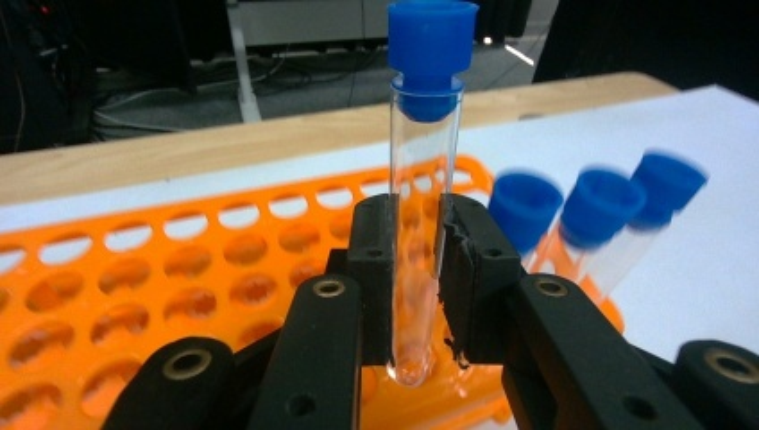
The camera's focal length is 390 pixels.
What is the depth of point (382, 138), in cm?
36.0
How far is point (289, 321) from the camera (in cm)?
6.3
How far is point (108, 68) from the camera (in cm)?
165.8
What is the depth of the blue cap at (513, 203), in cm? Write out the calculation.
Real span ~ 1.6 cm
Opposite edges: (494, 190), (549, 227)
Span in the image = sqrt((549 - 494)**2 + (227 - 190)**2) = 66 px
Distance from the camera = focal length * real span / span in the image = 390 * 1.6 / 66 = 9.5 cm
